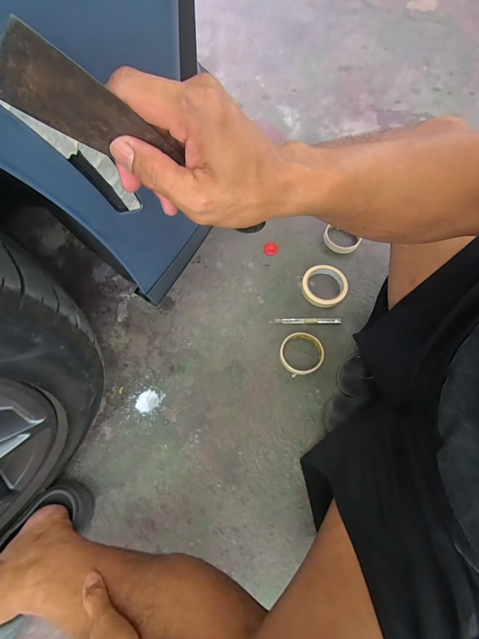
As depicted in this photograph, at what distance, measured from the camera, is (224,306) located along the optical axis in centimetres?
61.8

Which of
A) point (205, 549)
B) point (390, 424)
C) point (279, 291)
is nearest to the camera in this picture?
point (390, 424)

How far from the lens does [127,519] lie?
470mm

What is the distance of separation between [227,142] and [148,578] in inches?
18.06

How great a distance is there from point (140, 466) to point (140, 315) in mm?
298

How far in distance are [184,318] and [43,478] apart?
14.01 inches

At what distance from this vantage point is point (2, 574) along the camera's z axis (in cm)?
36.4

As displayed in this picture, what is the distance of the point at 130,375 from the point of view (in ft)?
1.84

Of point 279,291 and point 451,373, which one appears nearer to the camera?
point 451,373

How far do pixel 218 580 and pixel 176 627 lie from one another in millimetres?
61

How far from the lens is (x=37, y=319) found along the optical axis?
9.38 inches

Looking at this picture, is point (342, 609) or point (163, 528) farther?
point (163, 528)

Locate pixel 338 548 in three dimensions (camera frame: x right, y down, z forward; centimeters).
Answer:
(11.1, 25.9, 31.5)

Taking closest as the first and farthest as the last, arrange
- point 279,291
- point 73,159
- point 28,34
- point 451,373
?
point 28,34 < point 73,159 < point 451,373 < point 279,291

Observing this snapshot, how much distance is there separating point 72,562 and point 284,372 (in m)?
0.42

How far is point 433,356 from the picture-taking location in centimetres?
41.5

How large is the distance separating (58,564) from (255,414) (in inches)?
13.58

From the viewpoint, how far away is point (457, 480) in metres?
0.27

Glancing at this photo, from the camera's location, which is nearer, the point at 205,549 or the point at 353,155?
the point at 353,155

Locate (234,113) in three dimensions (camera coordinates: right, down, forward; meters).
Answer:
(-0.003, -0.121, 0.164)

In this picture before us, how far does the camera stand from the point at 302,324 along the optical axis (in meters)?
0.60

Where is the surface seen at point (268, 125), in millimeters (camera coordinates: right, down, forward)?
(90, -597, 857)

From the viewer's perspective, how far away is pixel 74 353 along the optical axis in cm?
29.5
